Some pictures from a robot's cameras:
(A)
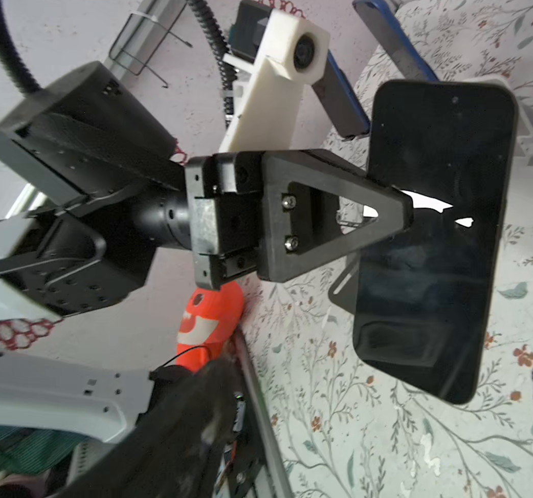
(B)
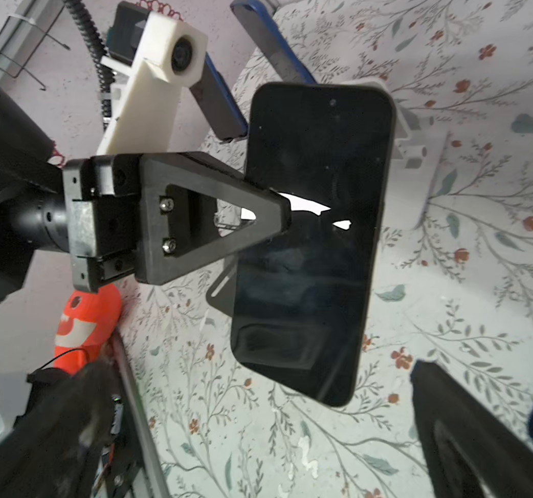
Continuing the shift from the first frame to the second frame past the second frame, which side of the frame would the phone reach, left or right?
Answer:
left
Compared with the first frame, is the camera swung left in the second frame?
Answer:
no
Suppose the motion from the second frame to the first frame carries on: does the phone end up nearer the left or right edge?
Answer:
right
